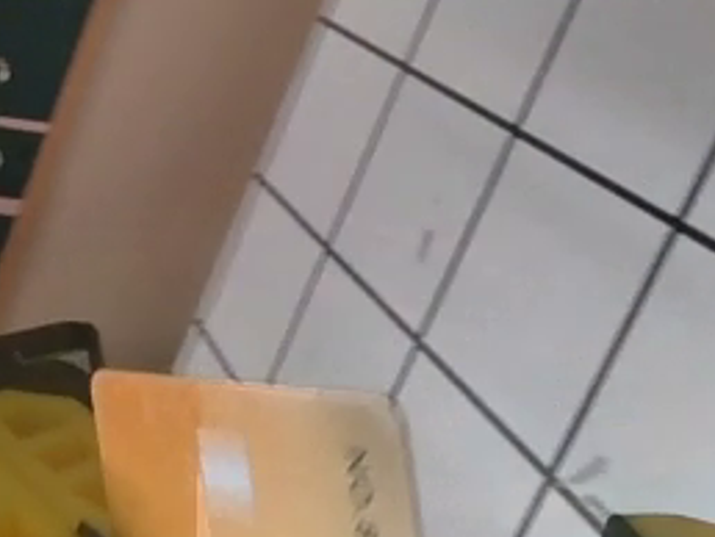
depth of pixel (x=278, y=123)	0.639 m.
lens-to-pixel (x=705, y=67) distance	0.380 m.
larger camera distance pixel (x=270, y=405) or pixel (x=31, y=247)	Pixel (x=31, y=247).
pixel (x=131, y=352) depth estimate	0.726 m.
